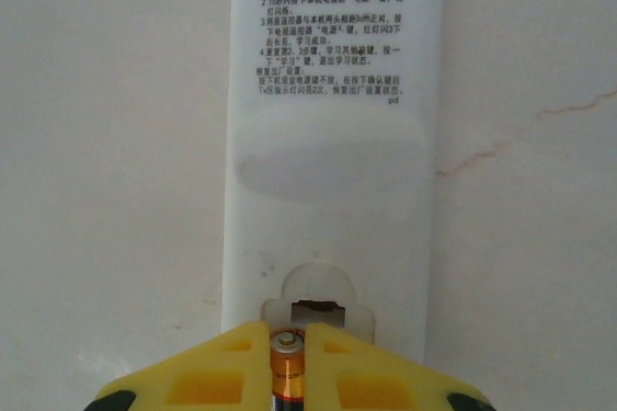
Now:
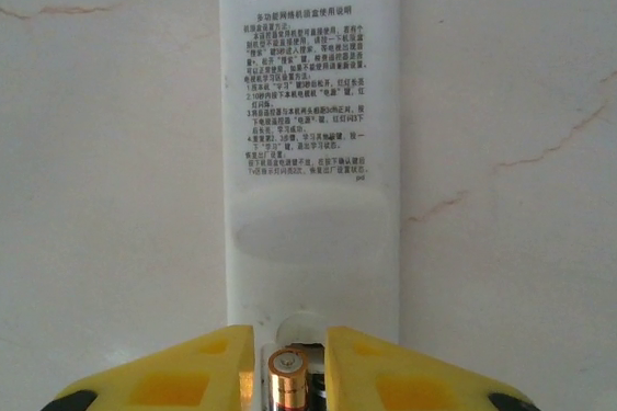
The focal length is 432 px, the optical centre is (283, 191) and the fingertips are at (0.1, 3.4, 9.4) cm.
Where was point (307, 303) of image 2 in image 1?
[321, 250]
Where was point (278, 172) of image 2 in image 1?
[295, 92]
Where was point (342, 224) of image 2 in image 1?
[368, 155]
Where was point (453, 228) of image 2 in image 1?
[488, 184]
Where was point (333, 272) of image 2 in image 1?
[355, 213]
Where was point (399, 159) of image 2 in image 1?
[438, 84]
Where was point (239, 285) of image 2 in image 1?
[239, 228]
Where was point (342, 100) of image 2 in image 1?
[376, 7]
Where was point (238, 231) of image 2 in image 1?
[242, 163]
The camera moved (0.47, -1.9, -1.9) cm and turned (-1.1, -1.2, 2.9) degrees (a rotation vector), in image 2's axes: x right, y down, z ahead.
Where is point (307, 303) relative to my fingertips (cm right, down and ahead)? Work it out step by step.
In image 1: (321, 250)
Lens distortion: small
Without the rotation = (321, 250) rotated by (1.1, 1.2, -2.9) degrees = (333, 239)
Shift in y = 239 - 303 = -64 px
Pixels from centre = 239 - 191 = 48 px
Depth = (focal length * move down - pixels from centre * move ahead) / shift = (432 * (-1.9) - 48 * (-1.9)) / (-64) = (-820.8 - (-91.2)) / (-64) = -729.6 / (-64) = 11.4 cm
Right of the camera = (x - centre x) * depth / focal length = (307 - 283) * 11.4 / 432 = 0.6 cm
Down from the camera = (y - centre y) * depth / focal length = (303 - 191) * 11.4 / 432 = 3.0 cm
From the fingertips = (right, down, depth) - fingertips = (0.6, 3.0, 11.4) - (0.1, 3.4, 9.4) = (0.5, -0.4, 2.0) cm
Would the fingertips close on that exact spot? no
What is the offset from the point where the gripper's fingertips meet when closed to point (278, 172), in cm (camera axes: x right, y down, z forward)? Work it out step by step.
In image 1: (295, 92)
Lens distortion: small
Without the rotation = (295, 92) rotated by (1.1, 1.2, -2.9) degrees = (299, 82)
Shift in y = 82 - 172 = -90 px
Pixels from centre = 82 - 191 = -109 px
Depth = (focal length * move down - pixels from centre * move ahead) / shift = (432 * (-1.9) - (-109) * (-1.9)) / (-90) = (-820.8 - 207.1) / (-90) = -1027.9 / (-90) = 11.4 cm
Right of the camera = (x - centre x) * depth / focal length = (278 - 283) * 11.4 / 432 = -0.1 cm
Down from the camera = (y - centre y) * depth / focal length = (172 - 191) * 11.4 / 432 = -0.5 cm
From the fingertips = (right, down, depth) - fingertips = (-0.1, -0.5, 11.4) - (0.1, 3.4, 9.4) = (-0.2, -3.9, 2.0) cm
Would the fingertips close on that exact spot? no
